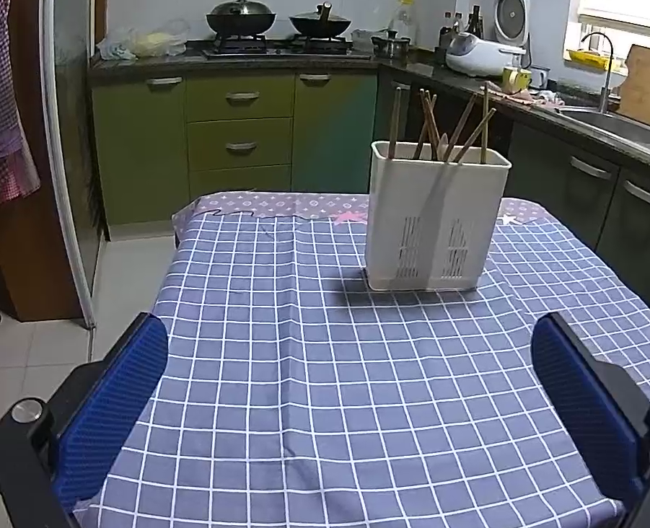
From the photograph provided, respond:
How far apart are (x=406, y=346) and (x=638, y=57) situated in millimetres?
1511

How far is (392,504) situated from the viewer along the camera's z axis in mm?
281

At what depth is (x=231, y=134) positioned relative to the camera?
1816mm

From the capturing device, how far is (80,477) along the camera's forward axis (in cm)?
7.3

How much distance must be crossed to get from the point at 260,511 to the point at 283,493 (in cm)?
2.3

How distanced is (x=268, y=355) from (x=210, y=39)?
2.042 meters

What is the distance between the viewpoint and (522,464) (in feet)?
0.995

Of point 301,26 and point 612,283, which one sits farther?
point 301,26

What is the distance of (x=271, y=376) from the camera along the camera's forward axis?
15.20 inches

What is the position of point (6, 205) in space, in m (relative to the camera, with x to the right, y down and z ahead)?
(-1.017, -0.139, 1.140)

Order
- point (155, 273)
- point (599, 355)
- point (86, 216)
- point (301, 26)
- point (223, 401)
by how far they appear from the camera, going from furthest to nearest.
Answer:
point (301, 26)
point (155, 273)
point (86, 216)
point (599, 355)
point (223, 401)

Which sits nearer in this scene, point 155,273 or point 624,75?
point 624,75

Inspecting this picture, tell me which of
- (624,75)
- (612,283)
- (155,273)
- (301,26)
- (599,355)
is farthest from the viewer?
(301,26)

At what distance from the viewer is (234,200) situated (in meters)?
0.693

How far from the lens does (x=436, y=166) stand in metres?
0.421

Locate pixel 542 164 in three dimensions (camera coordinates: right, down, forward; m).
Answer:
(0.609, -0.265, 1.116)

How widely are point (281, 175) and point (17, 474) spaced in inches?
79.06

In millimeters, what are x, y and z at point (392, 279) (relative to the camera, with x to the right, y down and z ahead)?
(76, 18, 496)

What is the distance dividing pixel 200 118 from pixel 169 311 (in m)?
1.484

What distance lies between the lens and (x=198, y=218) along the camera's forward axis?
2.070 feet

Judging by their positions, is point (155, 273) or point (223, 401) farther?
point (155, 273)

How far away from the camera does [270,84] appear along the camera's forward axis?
5.764ft

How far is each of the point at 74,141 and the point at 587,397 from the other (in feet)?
5.430
